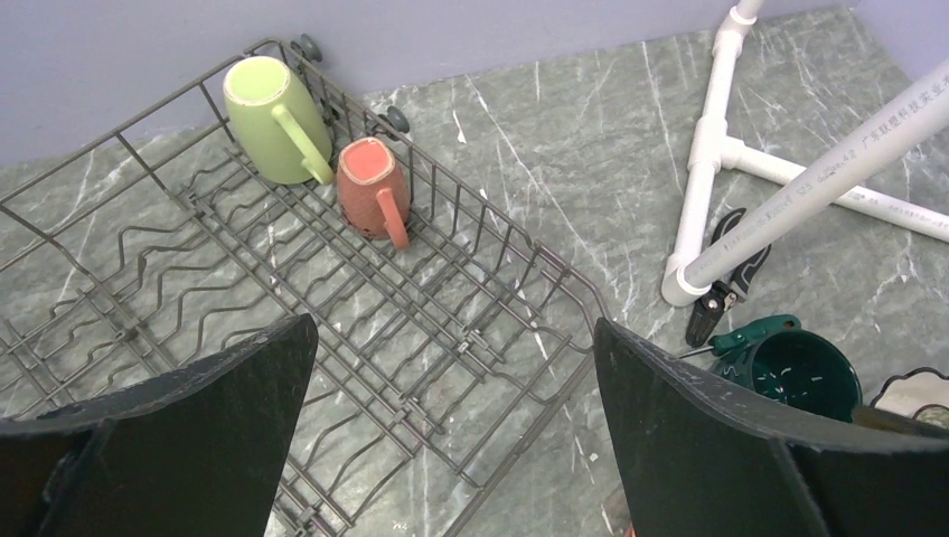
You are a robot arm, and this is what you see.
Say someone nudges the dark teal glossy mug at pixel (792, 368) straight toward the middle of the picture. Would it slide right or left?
Left
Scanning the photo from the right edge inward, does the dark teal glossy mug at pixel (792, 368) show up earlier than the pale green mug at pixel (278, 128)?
Yes
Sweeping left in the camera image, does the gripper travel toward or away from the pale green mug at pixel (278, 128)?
Toward
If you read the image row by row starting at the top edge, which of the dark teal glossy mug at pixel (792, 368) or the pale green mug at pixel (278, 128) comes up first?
The pale green mug
